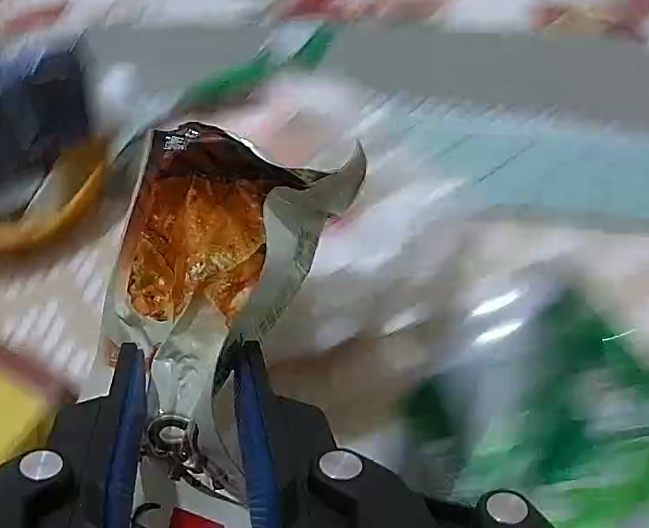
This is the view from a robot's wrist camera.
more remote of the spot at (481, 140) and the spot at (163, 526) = the spot at (481, 140)
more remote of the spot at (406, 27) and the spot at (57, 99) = the spot at (406, 27)
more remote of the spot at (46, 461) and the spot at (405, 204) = the spot at (405, 204)
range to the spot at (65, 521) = 6.5 centimeters
